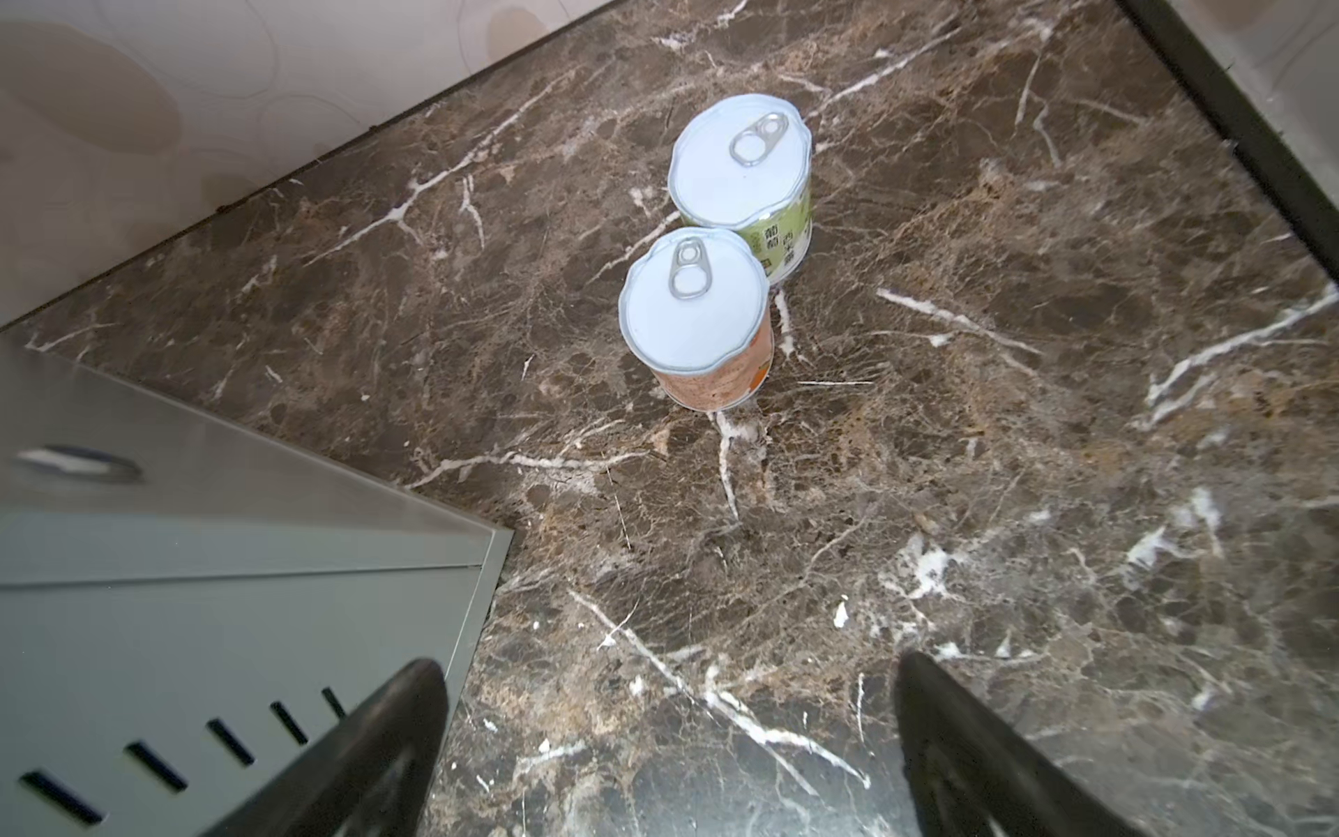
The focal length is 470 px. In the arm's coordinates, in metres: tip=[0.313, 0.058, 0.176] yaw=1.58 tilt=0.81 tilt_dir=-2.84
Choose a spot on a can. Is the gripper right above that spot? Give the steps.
Can: at (694, 323)
Going straight down, the gripper lands at: (756, 610)
Error right in the image ≈ -0.015 m
Error up in the image ≈ 0.125 m
Image right, in the arm's axes = (cos(yaw), sin(yaw)) = (cos(1.58), sin(1.58)) = (-0.009, 1.000)
Image up, in the arm's axes = (-sin(yaw), cos(yaw)) = (-1.000, -0.009)
Move = error right × image right + error up × image up = -0.015 × (-0.009, 1.000) + 0.125 × (-1.000, -0.009) = (-0.125, -0.016) m
Goal = tip + move = (0.313, 0.058) + (-0.125, -0.016) = (0.188, 0.042) m
Distance to move = √((-0.125)² + (-0.016)²) = 0.126 m
Lined up (within 0.02 m)? 0.126 ≥ 0.02, so no
